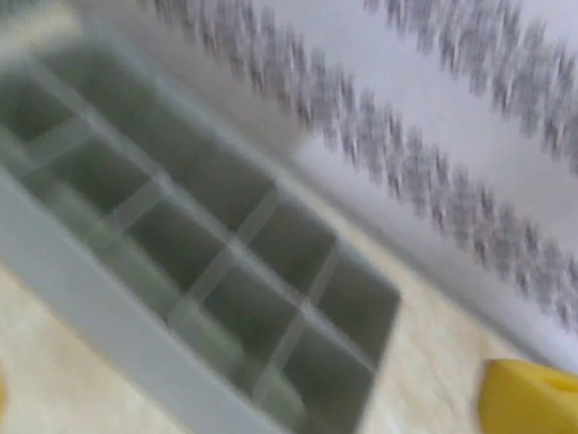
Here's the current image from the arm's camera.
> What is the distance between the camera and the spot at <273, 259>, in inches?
Somewhere near 16.0 in.
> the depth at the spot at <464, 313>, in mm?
Looks like 564 mm.
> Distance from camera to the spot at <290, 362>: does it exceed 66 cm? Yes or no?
no
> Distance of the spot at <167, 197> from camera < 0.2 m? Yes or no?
no
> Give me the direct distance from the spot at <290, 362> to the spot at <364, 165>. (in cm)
Estimated: 25.9 cm.
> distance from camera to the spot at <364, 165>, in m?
The camera is 0.544 m from the spot at <364, 165>.
